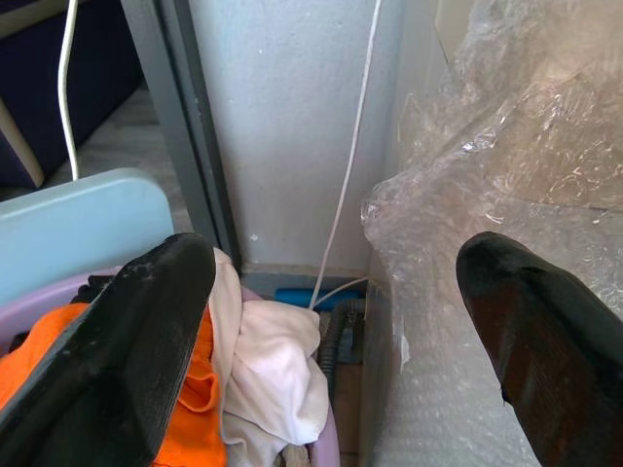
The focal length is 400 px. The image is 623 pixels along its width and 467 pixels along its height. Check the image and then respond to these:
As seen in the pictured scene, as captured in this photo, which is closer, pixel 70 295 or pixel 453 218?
pixel 453 218

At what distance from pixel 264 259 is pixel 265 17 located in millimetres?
571

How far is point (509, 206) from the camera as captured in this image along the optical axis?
0.14 m

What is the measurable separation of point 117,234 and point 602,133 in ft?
1.28

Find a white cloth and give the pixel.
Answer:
(268, 374)

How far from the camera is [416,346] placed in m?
0.25

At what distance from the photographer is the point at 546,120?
126 mm

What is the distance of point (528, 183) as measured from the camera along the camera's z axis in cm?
13.6

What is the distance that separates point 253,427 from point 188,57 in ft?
1.95

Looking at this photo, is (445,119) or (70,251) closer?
(445,119)

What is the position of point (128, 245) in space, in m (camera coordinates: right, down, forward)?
(-0.191, 0.014, 0.397)

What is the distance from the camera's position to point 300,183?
0.86 metres

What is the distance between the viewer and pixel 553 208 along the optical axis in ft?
0.45

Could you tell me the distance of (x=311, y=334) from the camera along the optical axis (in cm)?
29.8

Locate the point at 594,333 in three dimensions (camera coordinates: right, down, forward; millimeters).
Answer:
(44, 16, 62)

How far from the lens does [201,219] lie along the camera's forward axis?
0.88 metres

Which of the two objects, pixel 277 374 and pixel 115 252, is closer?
pixel 277 374

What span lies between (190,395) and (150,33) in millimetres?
585
